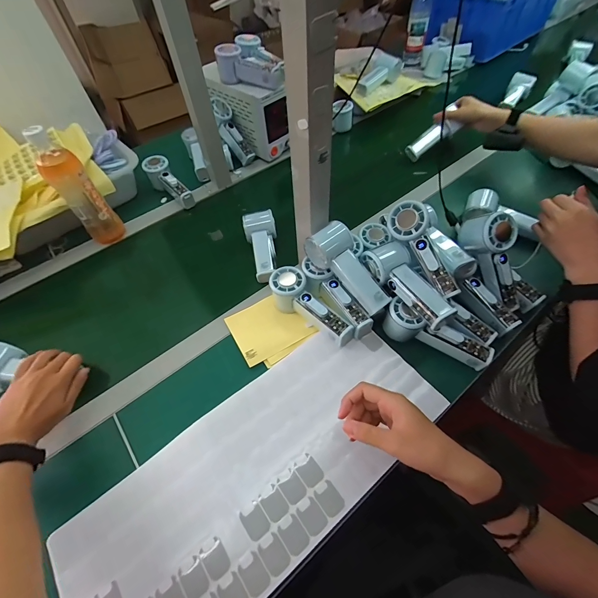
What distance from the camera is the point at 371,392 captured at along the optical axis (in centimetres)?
34.3

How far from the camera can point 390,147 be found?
30.28 inches

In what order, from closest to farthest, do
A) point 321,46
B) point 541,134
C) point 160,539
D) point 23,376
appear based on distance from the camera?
point 321,46 → point 160,539 → point 23,376 → point 541,134

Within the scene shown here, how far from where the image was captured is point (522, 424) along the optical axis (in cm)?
63.5

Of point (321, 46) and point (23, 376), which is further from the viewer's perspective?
point (23, 376)

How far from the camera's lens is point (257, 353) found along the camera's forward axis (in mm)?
475

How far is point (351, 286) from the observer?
460 mm

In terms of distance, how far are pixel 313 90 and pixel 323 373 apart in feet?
1.142

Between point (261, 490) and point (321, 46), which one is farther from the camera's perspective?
point (261, 490)

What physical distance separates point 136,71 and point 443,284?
2139 mm

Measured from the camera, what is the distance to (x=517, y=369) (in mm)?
640

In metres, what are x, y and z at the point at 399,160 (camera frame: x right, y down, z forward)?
(0.254, -0.349, 0.770)

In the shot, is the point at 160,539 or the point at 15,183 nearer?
the point at 160,539

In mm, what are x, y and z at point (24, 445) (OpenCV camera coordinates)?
(-327, 175, 364)

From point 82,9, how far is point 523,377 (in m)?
2.735

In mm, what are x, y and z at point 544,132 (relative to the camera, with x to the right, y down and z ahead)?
(591, -402, 737)

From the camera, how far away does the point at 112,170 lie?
66.8 centimetres

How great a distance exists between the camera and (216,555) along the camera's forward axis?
0.333m

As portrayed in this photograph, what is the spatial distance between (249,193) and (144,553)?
2.784ft

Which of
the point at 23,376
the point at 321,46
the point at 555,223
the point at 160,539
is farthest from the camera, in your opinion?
the point at 555,223

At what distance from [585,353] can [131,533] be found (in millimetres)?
634

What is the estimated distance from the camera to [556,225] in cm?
45.0

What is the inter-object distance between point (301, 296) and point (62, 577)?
0.426m
